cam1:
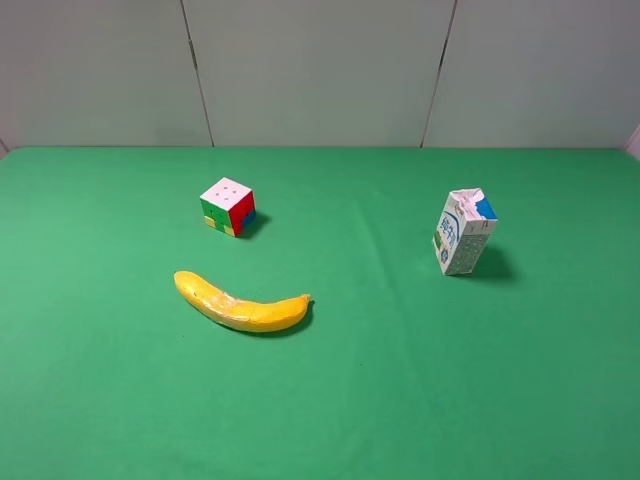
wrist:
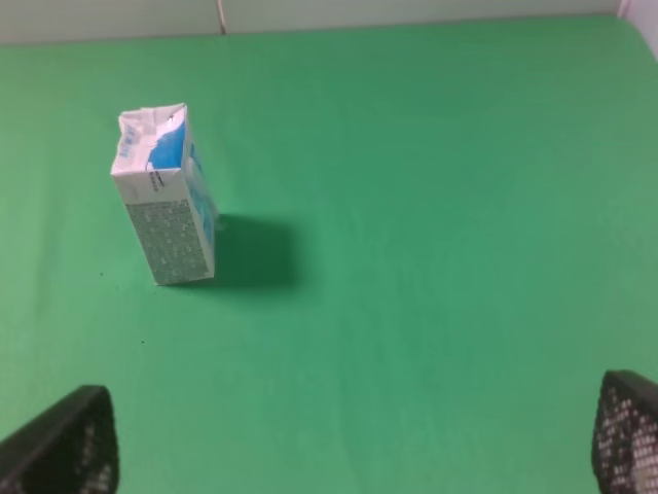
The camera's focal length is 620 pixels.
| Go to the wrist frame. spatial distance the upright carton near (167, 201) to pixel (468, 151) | 10 inches |
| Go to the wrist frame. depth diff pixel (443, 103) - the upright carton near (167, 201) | 7 inches |
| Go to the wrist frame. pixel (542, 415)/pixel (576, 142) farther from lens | pixel (576, 142) |
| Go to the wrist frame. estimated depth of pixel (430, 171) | 20 inches |
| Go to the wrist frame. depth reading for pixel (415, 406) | 15 inches |
